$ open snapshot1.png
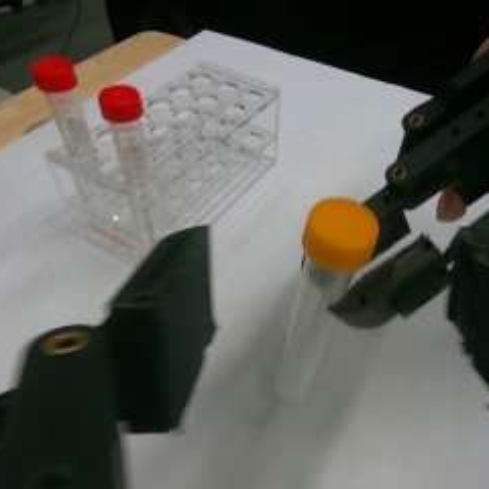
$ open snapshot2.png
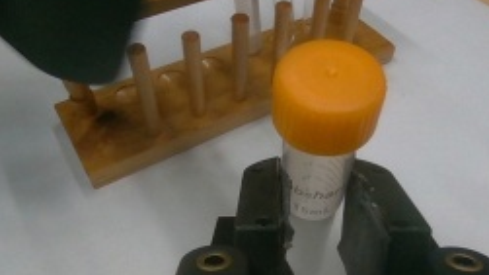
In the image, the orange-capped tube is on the right.
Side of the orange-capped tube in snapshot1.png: right.
